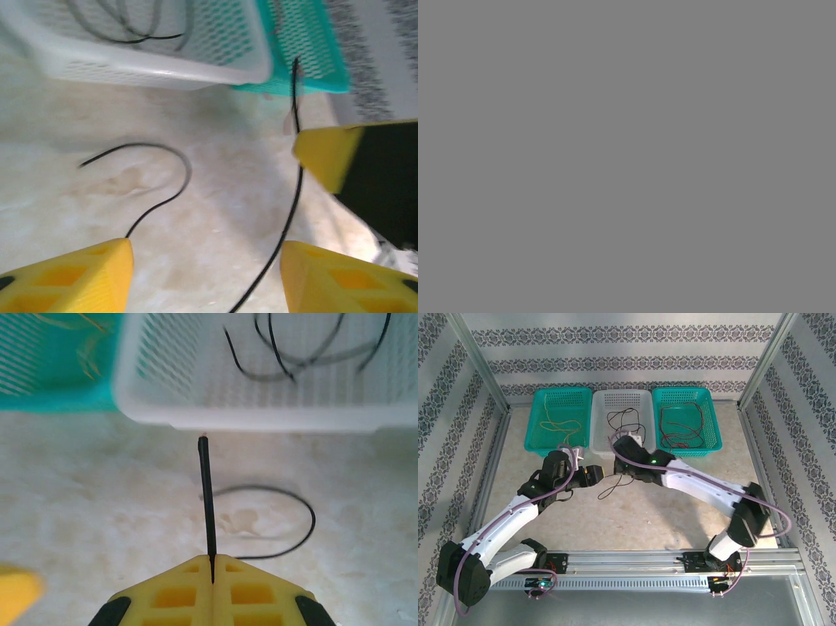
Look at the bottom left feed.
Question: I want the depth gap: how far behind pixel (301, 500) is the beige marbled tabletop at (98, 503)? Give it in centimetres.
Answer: 7.2 cm

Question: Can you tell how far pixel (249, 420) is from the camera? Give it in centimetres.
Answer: 18.1 cm

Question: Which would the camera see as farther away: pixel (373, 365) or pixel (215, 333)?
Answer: pixel (215, 333)

